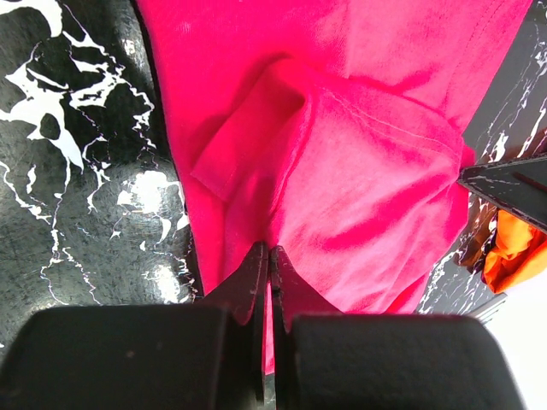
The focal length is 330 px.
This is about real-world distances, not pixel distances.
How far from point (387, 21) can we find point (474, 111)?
0.379 ft

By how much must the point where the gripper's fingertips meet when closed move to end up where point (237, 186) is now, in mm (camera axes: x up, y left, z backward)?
(29, 15, -3)

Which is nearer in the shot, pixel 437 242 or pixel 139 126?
pixel 139 126

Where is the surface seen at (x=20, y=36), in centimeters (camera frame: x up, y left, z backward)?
(5.5, 8.1, -10.5)

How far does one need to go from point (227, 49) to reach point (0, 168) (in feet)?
0.32

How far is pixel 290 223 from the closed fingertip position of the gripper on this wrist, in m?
0.02

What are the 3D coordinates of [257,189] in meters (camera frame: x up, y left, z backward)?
(0.008, 0.008, -0.147)

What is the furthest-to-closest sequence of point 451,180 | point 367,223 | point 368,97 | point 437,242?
point 437,242
point 451,180
point 367,223
point 368,97

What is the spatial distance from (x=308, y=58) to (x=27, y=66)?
109 millimetres

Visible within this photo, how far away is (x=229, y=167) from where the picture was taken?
15.0 cm

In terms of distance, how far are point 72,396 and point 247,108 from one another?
13.3 centimetres

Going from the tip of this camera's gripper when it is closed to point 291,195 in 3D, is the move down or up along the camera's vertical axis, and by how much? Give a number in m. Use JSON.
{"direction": "up", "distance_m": 0.025}

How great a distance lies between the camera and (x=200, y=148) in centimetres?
15.0

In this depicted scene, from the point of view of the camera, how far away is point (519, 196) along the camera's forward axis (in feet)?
0.74

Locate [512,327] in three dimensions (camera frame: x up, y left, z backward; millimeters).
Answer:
(-254, -506, -701)

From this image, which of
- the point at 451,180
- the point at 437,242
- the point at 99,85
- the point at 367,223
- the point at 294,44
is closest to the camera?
the point at 99,85

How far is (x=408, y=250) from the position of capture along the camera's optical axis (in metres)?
0.24

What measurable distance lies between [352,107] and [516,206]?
0.15 metres

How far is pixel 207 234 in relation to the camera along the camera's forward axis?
0.557ft

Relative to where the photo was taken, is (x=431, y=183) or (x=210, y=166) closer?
(x=210, y=166)

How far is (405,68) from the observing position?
18.3cm

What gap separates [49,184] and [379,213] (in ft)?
0.55

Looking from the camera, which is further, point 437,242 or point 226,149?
point 437,242

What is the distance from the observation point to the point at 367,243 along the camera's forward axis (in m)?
0.20

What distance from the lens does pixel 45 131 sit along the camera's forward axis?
0.12m

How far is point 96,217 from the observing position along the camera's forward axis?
0.15 m

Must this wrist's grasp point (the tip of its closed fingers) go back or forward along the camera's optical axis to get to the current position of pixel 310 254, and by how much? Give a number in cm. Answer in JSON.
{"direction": "forward", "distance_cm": 3.6}
